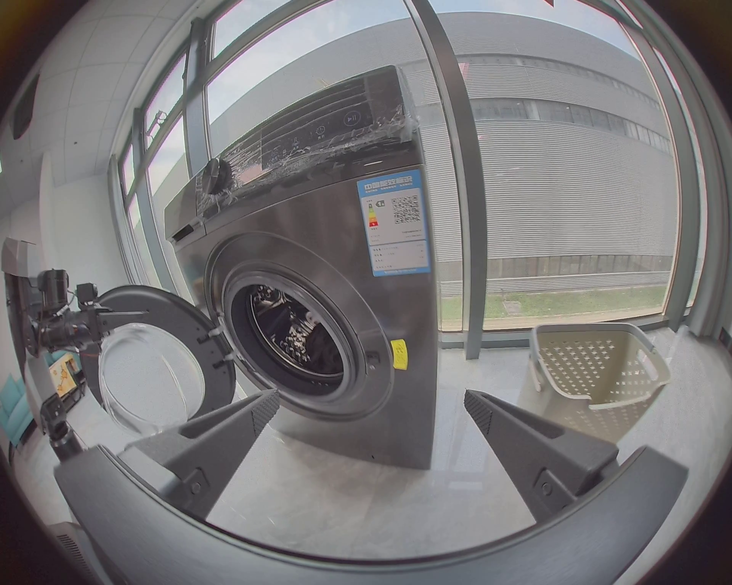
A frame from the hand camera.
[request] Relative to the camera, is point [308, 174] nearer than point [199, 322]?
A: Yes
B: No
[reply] A
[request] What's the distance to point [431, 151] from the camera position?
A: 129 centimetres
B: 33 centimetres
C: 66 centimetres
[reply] C
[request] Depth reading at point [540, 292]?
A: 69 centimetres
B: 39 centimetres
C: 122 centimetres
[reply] A
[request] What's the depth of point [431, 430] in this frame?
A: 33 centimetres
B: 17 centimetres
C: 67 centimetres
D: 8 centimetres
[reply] A
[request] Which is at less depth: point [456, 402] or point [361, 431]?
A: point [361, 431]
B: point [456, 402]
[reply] A
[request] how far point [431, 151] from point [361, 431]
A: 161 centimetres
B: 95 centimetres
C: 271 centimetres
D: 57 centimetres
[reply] B
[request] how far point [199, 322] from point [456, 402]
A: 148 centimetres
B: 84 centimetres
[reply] B
